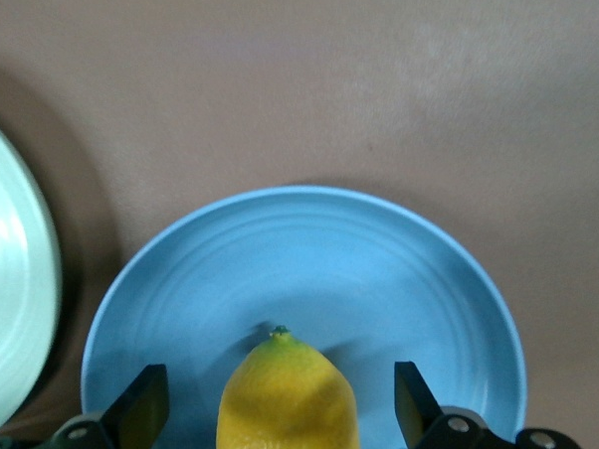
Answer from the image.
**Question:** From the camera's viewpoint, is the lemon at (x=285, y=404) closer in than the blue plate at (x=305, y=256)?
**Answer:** yes

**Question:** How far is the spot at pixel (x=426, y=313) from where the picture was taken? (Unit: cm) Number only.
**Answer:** 17.3

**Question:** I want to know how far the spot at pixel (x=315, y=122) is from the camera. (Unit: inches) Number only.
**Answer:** 6.9

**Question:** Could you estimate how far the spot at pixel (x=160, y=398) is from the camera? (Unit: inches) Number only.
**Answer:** 5.6

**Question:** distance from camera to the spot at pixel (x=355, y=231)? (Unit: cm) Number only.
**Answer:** 16.7

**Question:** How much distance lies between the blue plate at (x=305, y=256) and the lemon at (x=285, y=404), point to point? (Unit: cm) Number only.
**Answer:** 6.2

